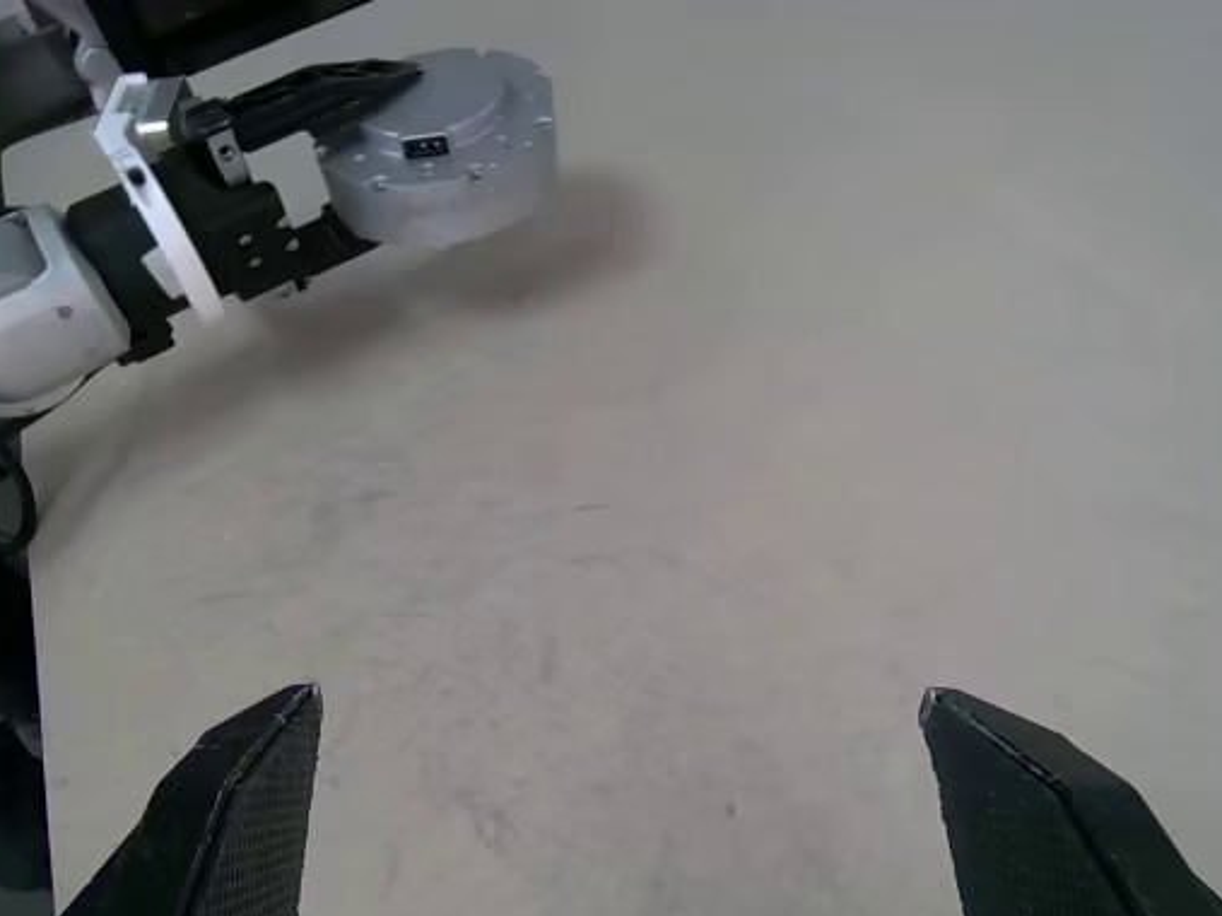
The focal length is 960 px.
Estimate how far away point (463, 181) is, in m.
0.321
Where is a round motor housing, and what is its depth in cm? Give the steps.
Location: (449, 167)
Opposite edges: (329, 185), (553, 111)
Apparent size = sqrt((553 - 329)^2 + (185 - 111)^2) = 236 px
True size: about 8.3 cm
Distance = focal length * true size / apparent size = 960 * 8.3 / 236 = 33.8 cm
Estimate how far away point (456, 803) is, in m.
0.257
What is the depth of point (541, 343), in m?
0.368
